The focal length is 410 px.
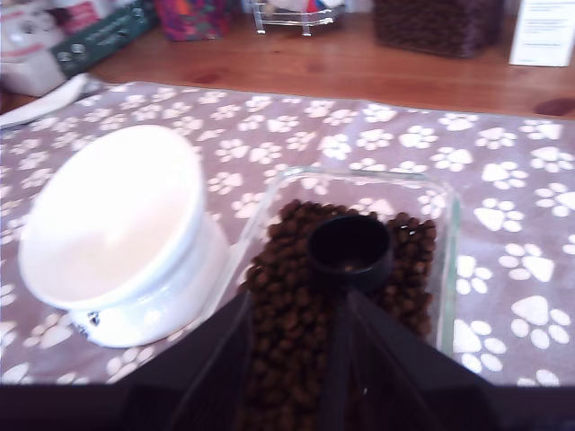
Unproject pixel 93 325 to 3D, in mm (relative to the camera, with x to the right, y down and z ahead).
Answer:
(-130, 70, 266)

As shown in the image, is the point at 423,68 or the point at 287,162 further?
the point at 423,68

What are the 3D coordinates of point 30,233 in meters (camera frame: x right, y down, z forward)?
(-0.177, 0.010, 0.276)

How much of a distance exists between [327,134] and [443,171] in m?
0.116

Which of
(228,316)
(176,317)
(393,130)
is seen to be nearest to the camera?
(228,316)

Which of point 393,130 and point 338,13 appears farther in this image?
point 338,13

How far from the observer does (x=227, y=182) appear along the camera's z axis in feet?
1.232

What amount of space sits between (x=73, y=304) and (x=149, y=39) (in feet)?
1.951

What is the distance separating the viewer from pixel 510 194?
0.308 m

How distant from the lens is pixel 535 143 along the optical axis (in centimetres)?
34.2

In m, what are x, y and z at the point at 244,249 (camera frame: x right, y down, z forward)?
(-0.028, 0.018, 0.232)

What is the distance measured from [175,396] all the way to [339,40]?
56.5 cm

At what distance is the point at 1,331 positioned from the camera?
0.293m

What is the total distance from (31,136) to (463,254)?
1.668ft

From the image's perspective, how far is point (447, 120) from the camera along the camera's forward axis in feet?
1.264

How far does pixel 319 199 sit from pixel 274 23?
0.386 metres

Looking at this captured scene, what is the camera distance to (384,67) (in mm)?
486

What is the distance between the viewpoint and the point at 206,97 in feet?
1.635

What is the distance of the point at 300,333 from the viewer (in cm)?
21.1

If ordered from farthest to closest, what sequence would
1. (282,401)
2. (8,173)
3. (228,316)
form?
(8,173) → (282,401) → (228,316)

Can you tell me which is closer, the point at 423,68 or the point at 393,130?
the point at 393,130

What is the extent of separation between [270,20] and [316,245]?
0.494 metres

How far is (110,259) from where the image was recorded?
0.914ft
